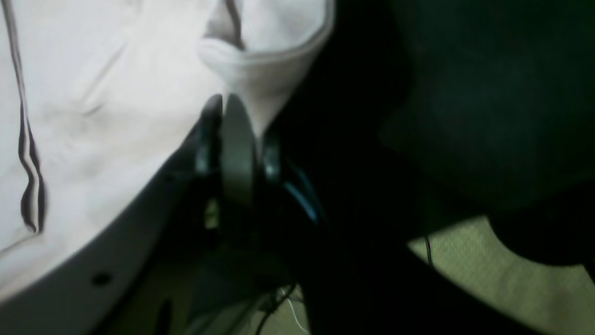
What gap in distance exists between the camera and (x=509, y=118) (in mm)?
110

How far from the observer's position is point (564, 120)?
0.107 metres

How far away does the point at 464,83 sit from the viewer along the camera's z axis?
110 millimetres

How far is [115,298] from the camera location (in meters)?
0.051

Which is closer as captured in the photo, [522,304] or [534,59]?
[534,59]

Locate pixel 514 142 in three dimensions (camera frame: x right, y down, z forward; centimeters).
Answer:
(6.0, -0.7, 11.1)

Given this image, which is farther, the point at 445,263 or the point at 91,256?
the point at 445,263

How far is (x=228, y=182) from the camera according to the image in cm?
9.1

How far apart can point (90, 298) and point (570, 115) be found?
120 mm

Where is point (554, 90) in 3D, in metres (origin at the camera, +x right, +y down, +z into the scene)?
(0.067, -0.021, 0.105)

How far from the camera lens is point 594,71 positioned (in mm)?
102

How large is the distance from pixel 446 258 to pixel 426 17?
83.5 cm

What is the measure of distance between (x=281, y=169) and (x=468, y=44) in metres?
0.064

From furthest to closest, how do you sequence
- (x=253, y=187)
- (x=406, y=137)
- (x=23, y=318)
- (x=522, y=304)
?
(x=522, y=304)
(x=406, y=137)
(x=253, y=187)
(x=23, y=318)

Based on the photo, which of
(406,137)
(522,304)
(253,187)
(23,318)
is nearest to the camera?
(23,318)

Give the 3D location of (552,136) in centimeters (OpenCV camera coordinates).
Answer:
(6.8, -0.9, 10.8)

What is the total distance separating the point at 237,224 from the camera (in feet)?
0.317

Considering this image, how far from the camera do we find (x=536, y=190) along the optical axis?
0.115 meters

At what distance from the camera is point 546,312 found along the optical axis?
813 millimetres

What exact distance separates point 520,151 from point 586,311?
0.873 meters

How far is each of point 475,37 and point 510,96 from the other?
0.019 metres

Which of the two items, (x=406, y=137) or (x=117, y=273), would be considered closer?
(x=117, y=273)
